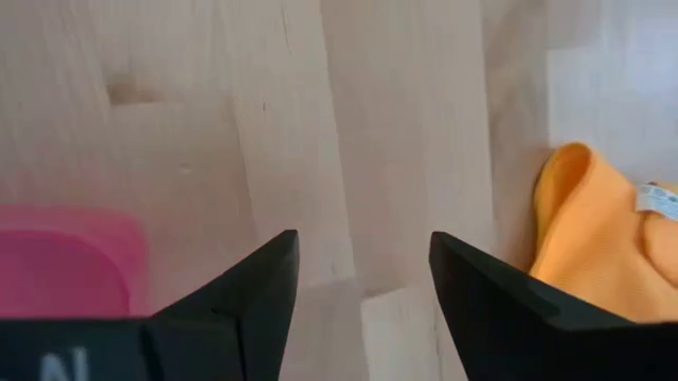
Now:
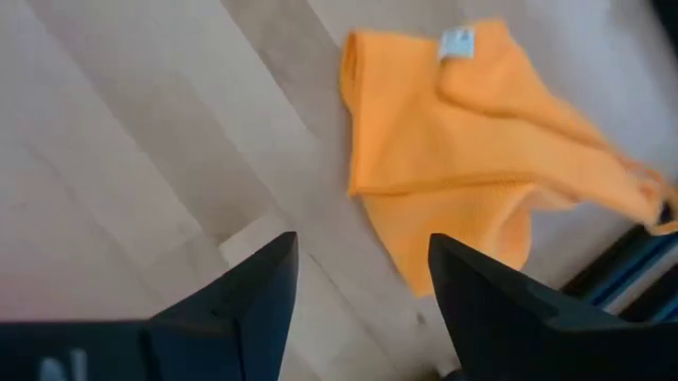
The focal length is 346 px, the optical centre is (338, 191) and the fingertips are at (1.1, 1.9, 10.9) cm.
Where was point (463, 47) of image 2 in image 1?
[671, 209]
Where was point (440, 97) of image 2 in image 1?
[638, 250]
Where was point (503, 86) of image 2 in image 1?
out of view
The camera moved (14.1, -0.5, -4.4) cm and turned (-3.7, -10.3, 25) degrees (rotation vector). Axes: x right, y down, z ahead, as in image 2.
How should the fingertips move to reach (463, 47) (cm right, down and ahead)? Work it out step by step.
Same point in image 1: (671, 209)
Lens distortion: small
With the camera's turn undone = (671, 209) rotated by (3.7, 10.3, -25) degrees = (785, -4)
Parallax in x = 785 − 463 = 322 px
Pixels from centre = 785 − 338 = 447 px
Depth = (focal length × move right − pixels from centre × move ahead) ÷ parallax = (346 × 14.1 − 447 × (-4.4)) ÷ 322 = (4878.6 − (-1966.8)) ÷ 322 = 6845.4 ÷ 322 = 21.3 cm
Right of the camera ≈ 7.8 cm
Down from the camera ≈ -9.0 cm
From the fingertips = (right, down, depth) − fingertips = (7.8, -9.0, 21.3) − (1.1, 1.9, 10.9) = (6.7, -10.9, 10.4) cm
Would closing now pinch that exact spot? no
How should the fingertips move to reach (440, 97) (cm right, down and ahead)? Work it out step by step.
Same point in image 1: (638, 250)
Lens distortion: small
With the camera's turn undone = (638, 250) rotated by (3.7, 10.3, -25) degrees = (760, 63)
Parallax in x = 760 − 440 = 320 px
Pixels from centre = 760 − 338 = 422 px
Depth = (focal length × move right − pixels from centre × move ahead) ÷ parallax = (346 × 14.1 − 422 × (-4.4)) ÷ 320 = (4878.6 − (-1856.8)) ÷ 320 = 6735.4 ÷ 320 = 21.0 cm
Right of the camera = (x − centre x) × depth ÷ focal length = (440 − 338) × 21.0 ÷ 346 = 6.2 cm
Down from the camera = (y − centre y) × depth ÷ focal length = (97 − 191) × 21.0 ÷ 346 = -5.7 cm
From the fingertips = (right, down, depth) − fingertips = (6.2, -5.7, 21.0) − (1.1, 1.9, 10.9) = (5.1, -7.6, 10.1) cm
Would closing now pinch that exact spot? no
